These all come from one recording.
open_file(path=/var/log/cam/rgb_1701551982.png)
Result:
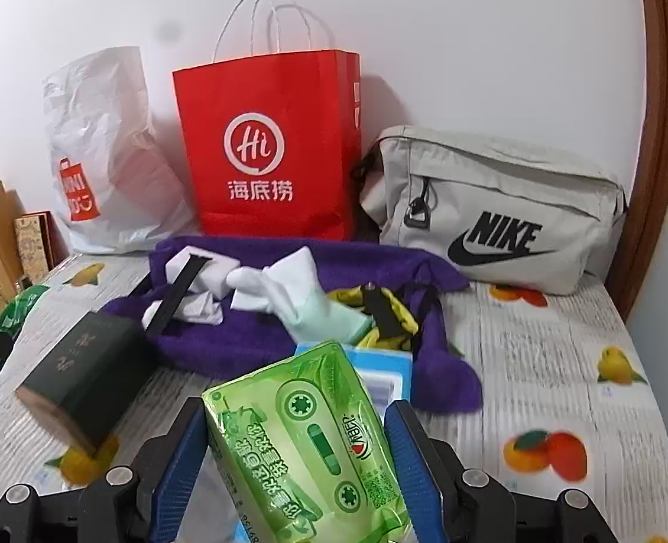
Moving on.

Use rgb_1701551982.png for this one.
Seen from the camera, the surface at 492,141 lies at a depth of 17 inches.
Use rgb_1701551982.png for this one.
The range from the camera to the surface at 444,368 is 11 inches.
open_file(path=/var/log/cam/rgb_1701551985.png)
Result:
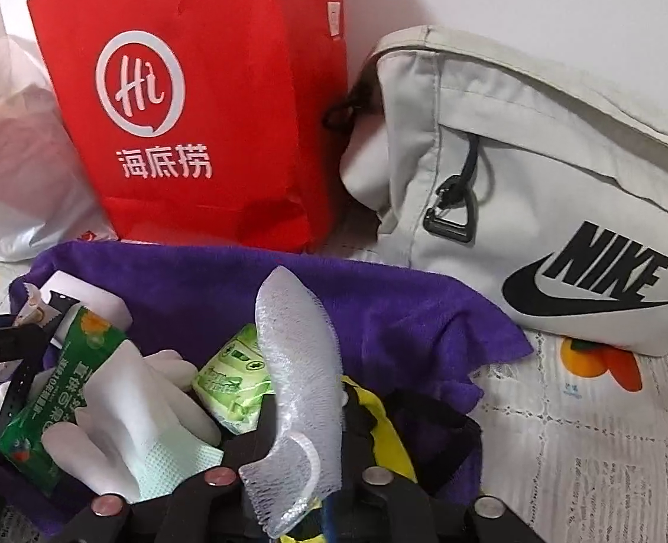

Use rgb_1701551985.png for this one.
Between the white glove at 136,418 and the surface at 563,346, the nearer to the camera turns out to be the white glove at 136,418.
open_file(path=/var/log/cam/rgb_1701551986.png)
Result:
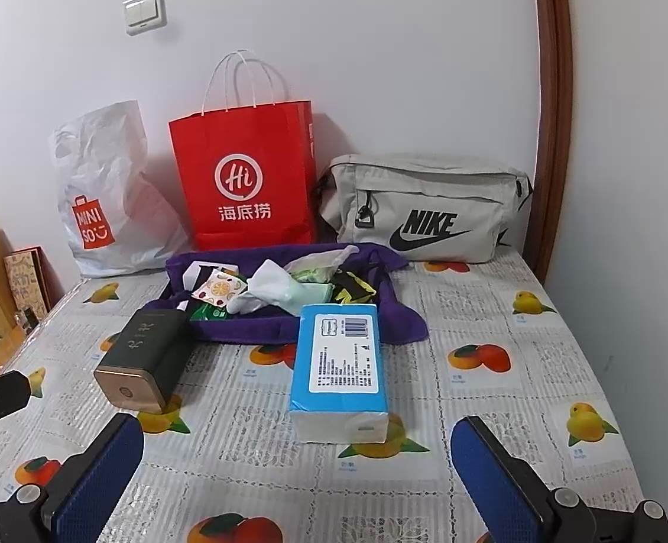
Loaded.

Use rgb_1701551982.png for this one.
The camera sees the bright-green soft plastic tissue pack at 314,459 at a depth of 4 inches.
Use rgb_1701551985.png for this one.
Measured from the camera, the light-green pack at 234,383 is 6 inches away.
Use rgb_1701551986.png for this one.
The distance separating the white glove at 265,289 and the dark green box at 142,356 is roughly 7 inches.
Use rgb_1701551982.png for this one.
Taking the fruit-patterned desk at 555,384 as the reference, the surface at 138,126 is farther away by 5 inches.
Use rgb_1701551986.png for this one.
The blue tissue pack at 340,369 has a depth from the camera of 13 inches.
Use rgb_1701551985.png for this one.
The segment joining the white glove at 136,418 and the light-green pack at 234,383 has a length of 2 inches.
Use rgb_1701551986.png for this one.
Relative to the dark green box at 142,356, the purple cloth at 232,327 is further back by 4 inches.
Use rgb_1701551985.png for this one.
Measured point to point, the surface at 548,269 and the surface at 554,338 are 3 inches apart.
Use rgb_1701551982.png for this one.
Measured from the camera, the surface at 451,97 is 19 inches away.
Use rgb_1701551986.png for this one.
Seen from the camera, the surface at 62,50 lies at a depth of 21 inches.
